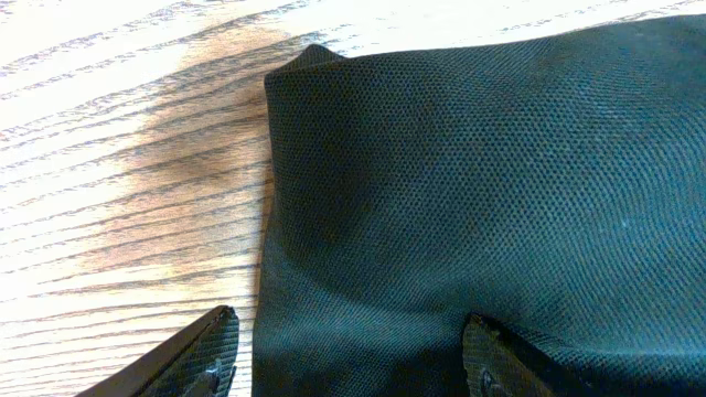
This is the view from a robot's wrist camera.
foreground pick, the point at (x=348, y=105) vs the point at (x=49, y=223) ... The point at (x=348, y=105)
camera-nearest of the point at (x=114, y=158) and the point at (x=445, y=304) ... The point at (x=445, y=304)
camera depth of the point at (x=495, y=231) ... 7.3 cm
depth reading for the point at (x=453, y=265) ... 7.7 cm
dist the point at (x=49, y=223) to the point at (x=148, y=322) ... 5.1 cm
